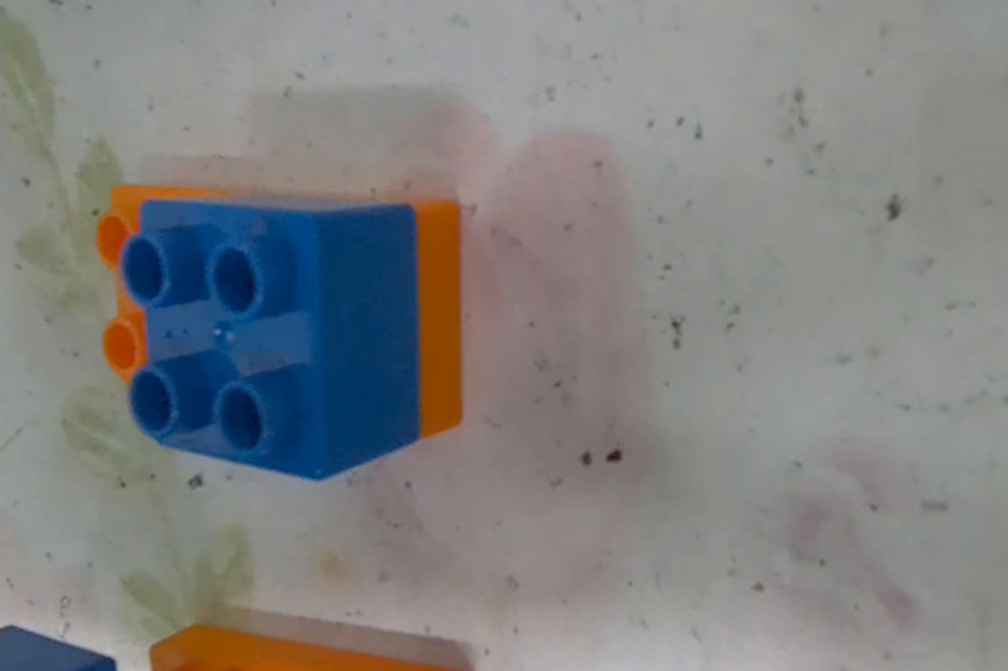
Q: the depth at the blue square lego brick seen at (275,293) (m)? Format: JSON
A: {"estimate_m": 0.120}
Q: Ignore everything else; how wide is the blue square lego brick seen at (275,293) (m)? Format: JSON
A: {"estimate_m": 0.036}
